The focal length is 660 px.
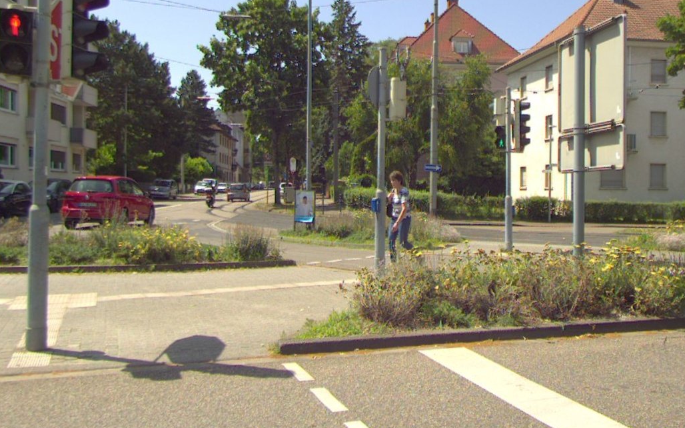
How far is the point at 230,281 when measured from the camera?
9.05 m

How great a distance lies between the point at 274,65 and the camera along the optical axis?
4114 cm

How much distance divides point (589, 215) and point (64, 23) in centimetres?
3093

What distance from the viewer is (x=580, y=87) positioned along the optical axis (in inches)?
326

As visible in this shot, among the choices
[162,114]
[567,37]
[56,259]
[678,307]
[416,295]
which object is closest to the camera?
[416,295]

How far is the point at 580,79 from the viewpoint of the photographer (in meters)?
8.27

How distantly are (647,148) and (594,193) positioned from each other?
13.6 feet

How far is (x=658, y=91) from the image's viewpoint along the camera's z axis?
122 feet

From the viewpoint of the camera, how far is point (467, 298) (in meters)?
6.96

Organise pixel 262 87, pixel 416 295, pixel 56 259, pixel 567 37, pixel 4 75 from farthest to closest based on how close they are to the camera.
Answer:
pixel 262 87
pixel 56 259
pixel 567 37
pixel 416 295
pixel 4 75

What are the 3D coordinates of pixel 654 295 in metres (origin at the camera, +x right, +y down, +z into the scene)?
(3.58, 0.90, 7.44)

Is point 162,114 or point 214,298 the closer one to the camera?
point 214,298

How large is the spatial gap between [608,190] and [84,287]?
34111 millimetres

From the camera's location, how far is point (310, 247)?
559 inches

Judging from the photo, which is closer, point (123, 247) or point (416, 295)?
point (416, 295)

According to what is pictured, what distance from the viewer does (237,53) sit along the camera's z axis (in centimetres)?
4154

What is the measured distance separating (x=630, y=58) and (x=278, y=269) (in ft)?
109

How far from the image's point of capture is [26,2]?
5582 millimetres

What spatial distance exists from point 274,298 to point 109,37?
51302 mm

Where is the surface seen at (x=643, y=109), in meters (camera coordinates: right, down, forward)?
(17.36, -5.77, 37.09)

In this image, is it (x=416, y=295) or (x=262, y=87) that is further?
(x=262, y=87)

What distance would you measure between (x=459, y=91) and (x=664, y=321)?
91.7 ft

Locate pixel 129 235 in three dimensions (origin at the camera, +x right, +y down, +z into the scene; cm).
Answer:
(-347, 32, 1085)
